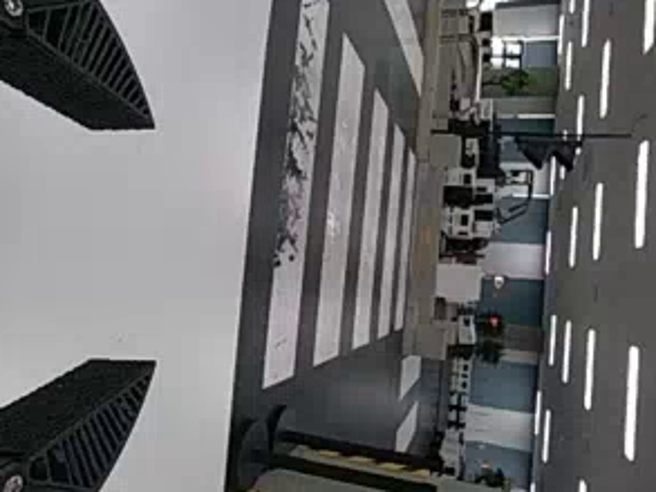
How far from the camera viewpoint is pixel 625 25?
22.846 ft

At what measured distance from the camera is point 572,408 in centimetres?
880.0

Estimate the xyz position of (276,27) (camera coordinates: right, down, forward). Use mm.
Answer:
(-246, -1043, 2301)

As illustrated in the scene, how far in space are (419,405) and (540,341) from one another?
6480 millimetres

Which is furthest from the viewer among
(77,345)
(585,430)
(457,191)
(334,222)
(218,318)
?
(457,191)

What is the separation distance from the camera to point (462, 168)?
29.337 ft

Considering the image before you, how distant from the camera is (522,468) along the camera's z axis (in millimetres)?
13213

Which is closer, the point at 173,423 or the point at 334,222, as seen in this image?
the point at 173,423

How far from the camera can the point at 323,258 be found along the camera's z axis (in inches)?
126.10

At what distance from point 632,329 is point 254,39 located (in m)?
6.379

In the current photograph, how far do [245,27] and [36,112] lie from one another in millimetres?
319

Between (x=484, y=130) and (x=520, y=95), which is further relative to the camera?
(x=520, y=95)

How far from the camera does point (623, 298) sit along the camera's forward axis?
6182 mm

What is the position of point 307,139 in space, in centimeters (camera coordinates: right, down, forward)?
(-11.7, -61.3, 279.7)

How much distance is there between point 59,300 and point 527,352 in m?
14.681

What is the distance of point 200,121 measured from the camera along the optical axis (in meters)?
0.502

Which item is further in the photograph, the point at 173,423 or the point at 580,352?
the point at 580,352

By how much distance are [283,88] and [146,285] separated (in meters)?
2.150

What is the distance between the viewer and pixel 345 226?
3.593 meters

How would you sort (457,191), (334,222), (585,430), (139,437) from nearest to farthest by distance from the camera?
(139,437), (334,222), (585,430), (457,191)

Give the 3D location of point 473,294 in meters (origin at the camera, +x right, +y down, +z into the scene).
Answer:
(2.588, 0.857, 8.691)

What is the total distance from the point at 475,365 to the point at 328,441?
494.62 inches

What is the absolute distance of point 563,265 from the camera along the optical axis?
10.913m
